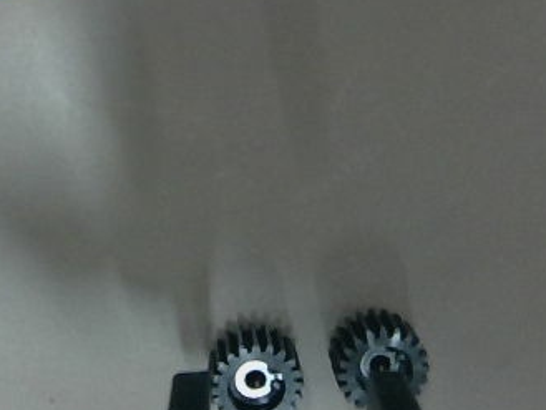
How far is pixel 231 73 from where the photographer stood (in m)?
0.164

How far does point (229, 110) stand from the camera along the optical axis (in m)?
0.166

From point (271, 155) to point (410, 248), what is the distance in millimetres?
40

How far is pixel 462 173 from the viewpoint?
0.582ft

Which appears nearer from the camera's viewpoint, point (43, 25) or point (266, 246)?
point (43, 25)

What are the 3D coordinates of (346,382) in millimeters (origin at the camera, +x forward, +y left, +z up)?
(184, -17, -41)

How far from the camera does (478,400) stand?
19.6 centimetres

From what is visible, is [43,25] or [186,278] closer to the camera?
[43,25]

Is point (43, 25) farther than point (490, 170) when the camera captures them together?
No

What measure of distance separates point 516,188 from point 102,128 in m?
0.095

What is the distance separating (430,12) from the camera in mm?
165

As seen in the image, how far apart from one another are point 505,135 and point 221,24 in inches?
2.70

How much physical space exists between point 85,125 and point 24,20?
25 millimetres

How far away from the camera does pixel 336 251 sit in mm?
180

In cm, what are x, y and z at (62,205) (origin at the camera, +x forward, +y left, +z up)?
(16.8, 4.7, 0.0)

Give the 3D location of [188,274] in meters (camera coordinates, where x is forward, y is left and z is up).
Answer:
(0.177, 0.019, -0.016)

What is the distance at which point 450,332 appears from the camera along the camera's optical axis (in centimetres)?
19.0

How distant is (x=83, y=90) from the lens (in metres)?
0.161

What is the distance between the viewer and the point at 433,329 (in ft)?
0.620

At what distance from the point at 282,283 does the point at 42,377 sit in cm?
6.0
